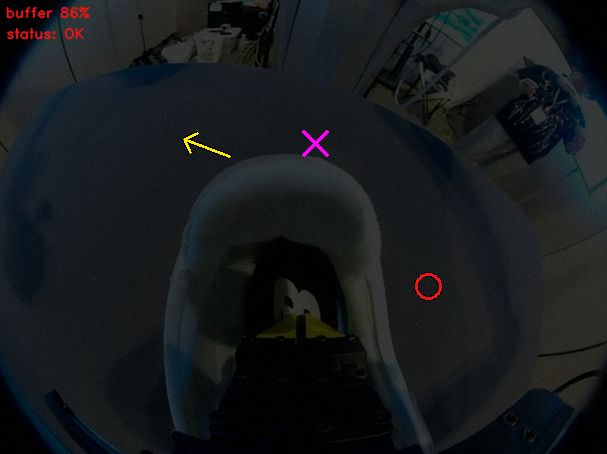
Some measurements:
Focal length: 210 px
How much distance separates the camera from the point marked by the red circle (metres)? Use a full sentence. The point marked by the red circle appears at a camera distance of 0.17 m.
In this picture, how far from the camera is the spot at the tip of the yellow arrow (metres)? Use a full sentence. Looking through the camera, the spot at the tip of the yellow arrow is about 0.17 m away.
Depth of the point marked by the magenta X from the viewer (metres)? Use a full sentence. The point marked by the magenta X appears at a camera distance of 0.20 m.
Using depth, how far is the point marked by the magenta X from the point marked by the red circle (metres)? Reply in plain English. Straight-line distance, the point marked by the magenta X to the point marked by the red circle: 0.18 m.
